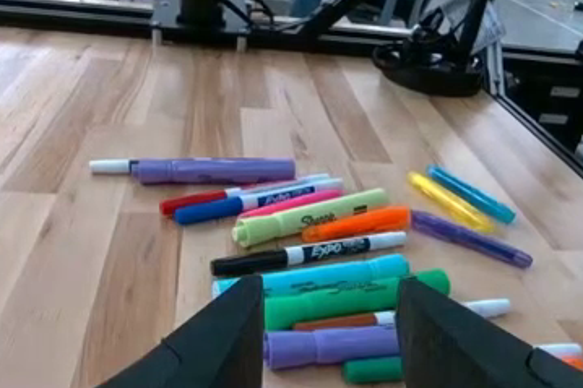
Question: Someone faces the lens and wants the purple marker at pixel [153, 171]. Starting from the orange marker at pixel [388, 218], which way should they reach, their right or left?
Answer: right

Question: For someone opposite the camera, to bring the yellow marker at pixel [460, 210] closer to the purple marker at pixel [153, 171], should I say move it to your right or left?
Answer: right

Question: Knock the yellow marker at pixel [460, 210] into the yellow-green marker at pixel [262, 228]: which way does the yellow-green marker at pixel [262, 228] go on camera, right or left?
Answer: left

